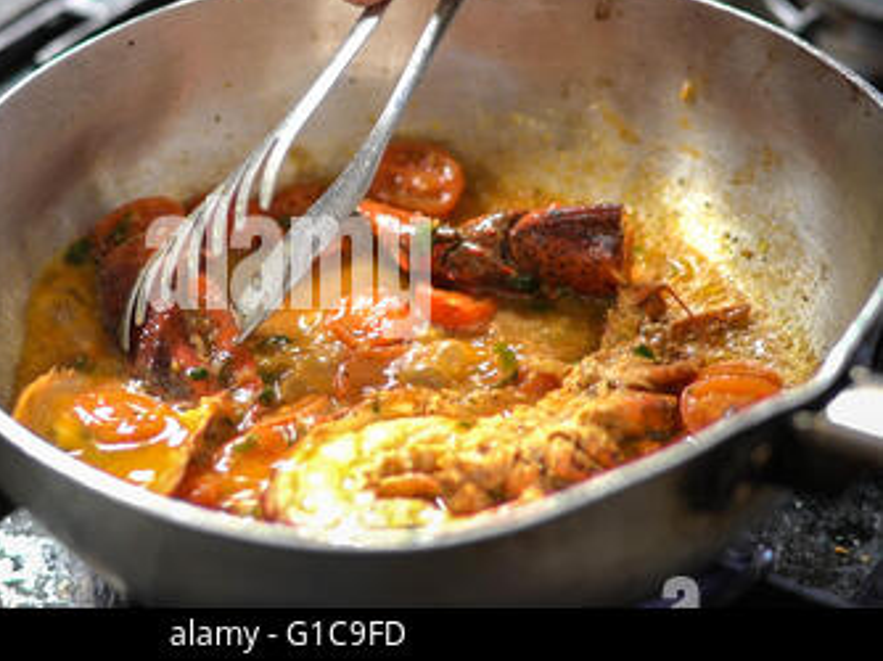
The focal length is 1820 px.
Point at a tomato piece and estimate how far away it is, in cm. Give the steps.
Pixel: (723, 397)
Endpoints: (680, 411), (775, 382)
Apparent span = √((775 - 680)² + (411 - 382)²) = 99 px
Physical span ≈ 2.8 cm
Distance = focal length · physical span / apparent span = 1820 · 2.8 / 99 = 51.5 cm
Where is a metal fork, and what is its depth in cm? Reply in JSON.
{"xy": [268, 170], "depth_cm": 51.4}
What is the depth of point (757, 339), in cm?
56.5
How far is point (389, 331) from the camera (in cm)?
56.8
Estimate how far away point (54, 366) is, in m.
0.565
